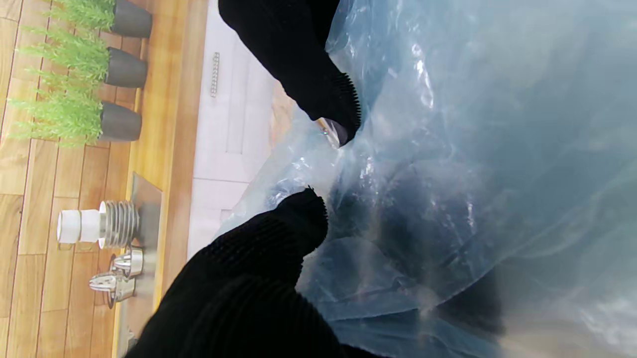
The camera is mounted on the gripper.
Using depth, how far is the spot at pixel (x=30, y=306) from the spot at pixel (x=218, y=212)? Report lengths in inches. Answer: Around 10.2 inches.
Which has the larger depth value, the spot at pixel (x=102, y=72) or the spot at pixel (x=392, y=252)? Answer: The spot at pixel (x=102, y=72).
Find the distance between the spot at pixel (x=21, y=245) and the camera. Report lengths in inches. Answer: Around 13.2 inches.
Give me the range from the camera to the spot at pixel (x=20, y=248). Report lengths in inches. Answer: Around 13.2 inches.
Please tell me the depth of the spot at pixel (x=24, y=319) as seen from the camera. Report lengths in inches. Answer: Around 13.2 inches.
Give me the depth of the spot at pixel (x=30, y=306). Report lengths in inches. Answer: Around 13.3 inches.
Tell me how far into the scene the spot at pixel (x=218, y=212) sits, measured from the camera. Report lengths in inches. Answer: Around 18.3 inches.
